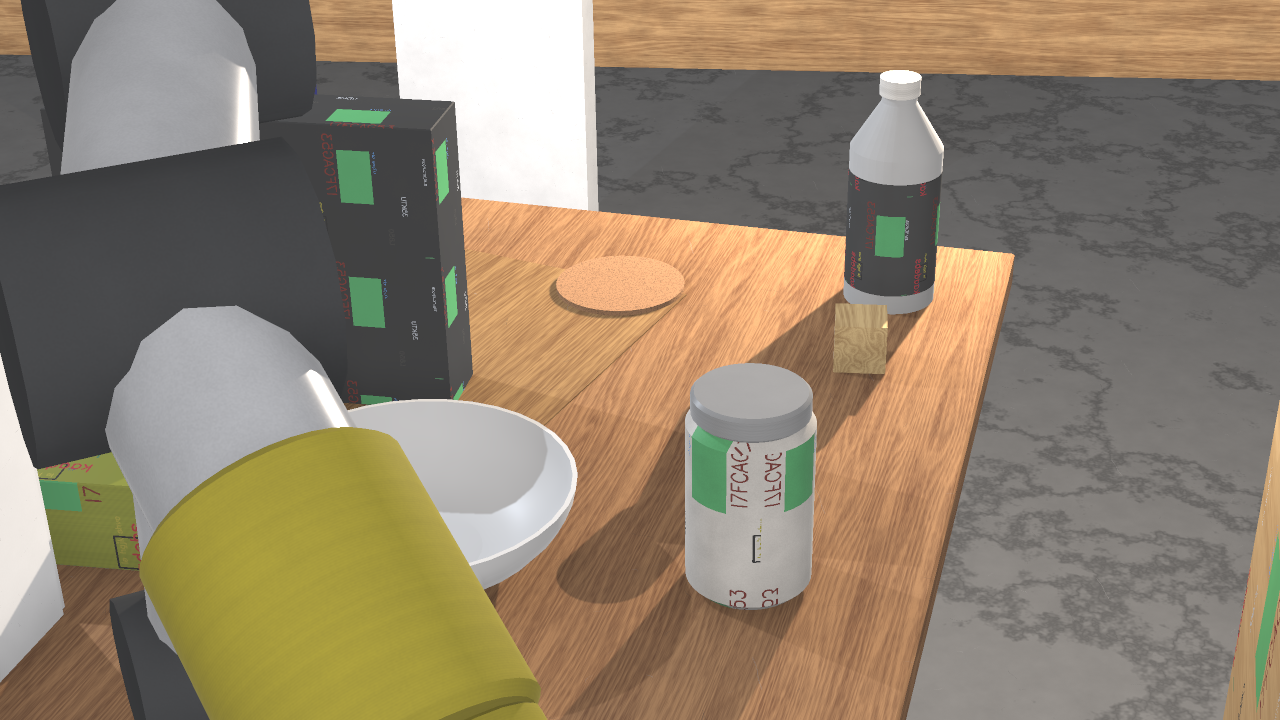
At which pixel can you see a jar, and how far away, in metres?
(749,485), 0.967 metres

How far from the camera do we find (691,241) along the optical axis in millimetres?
1470

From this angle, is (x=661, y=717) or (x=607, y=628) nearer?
(x=661, y=717)

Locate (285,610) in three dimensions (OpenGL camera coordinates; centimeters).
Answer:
(-8.1, -5.7, -40.5)

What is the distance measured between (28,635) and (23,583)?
3.2cm

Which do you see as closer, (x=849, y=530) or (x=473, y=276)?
(x=849, y=530)

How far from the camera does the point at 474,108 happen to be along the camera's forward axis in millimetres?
2707

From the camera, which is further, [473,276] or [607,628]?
[473,276]

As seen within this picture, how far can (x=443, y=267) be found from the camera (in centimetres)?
117.3

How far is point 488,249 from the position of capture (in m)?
1.462

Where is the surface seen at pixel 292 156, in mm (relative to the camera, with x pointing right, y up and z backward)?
(-93, 54, -471)

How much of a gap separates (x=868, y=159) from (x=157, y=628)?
692mm

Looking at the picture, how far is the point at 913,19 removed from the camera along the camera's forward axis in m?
4.109

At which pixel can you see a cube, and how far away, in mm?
(860, 338), 1250 mm

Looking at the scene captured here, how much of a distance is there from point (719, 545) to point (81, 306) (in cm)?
59.6

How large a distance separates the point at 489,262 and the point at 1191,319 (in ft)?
6.249

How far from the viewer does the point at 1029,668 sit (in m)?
2.183

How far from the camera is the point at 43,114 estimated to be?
1170 millimetres

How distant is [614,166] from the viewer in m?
3.674
